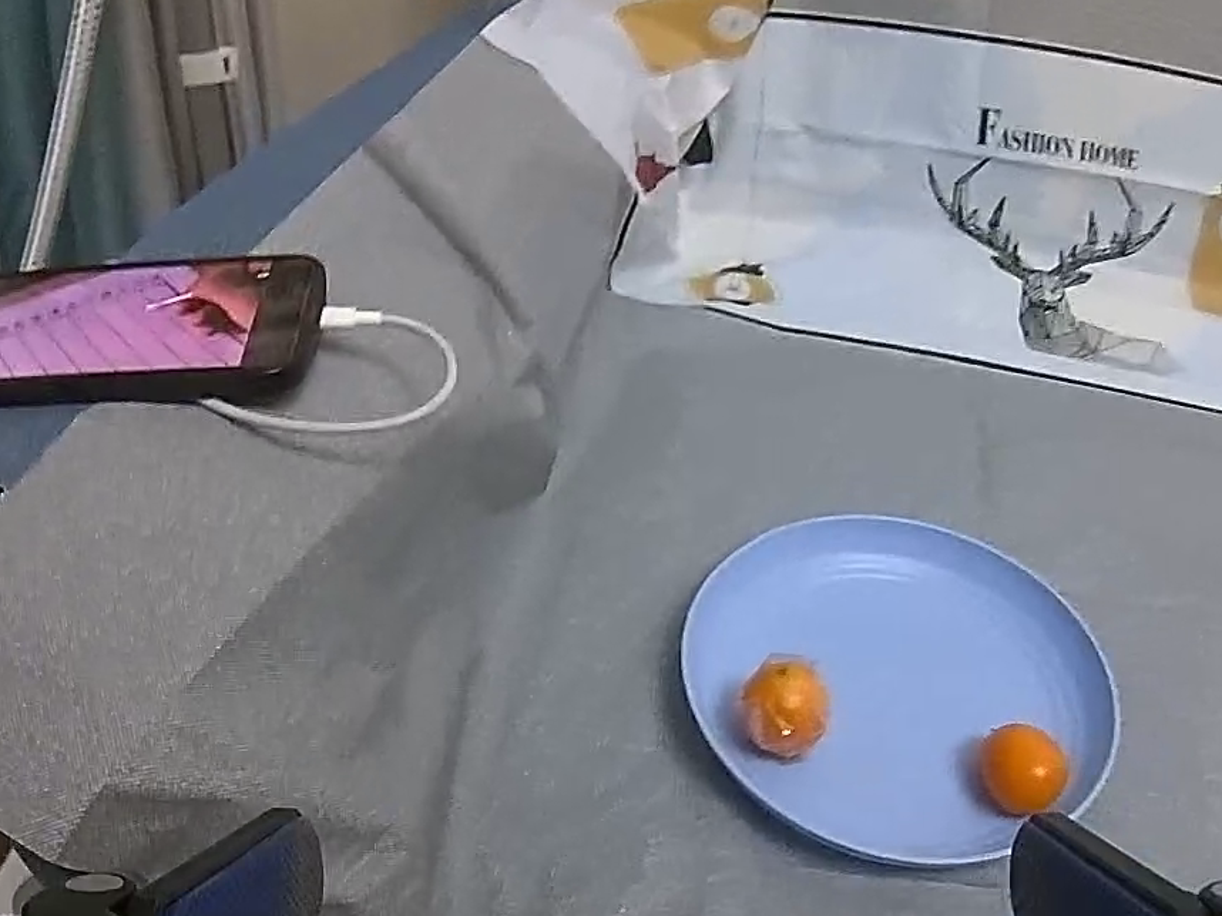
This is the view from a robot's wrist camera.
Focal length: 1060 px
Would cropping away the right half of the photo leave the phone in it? Yes.
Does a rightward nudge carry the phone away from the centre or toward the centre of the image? Toward the centre.
